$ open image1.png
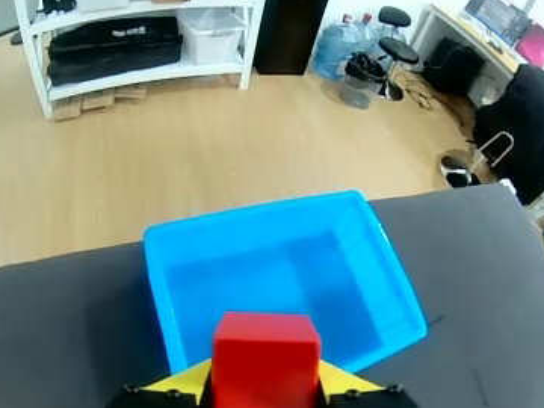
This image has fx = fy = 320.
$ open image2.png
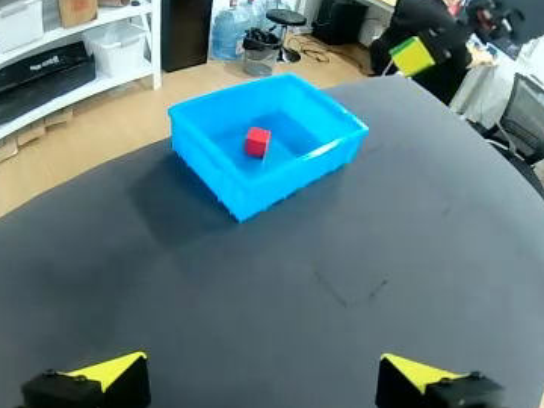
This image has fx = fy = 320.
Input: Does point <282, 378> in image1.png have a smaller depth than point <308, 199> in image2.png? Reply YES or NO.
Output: YES.
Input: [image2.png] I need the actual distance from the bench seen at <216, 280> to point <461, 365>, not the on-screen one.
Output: About 313 mm.
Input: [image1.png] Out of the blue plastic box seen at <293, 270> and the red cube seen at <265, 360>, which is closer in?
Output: The red cube.
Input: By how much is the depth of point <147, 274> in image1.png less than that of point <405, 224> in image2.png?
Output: 120 mm.
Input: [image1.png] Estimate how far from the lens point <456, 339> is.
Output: About 334 mm.
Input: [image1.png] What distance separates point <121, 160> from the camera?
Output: About 1298 mm.
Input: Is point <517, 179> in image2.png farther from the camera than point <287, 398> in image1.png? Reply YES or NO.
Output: YES.
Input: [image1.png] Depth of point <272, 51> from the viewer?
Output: About 1750 mm.
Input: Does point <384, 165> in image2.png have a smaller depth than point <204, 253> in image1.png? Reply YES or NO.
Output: NO.
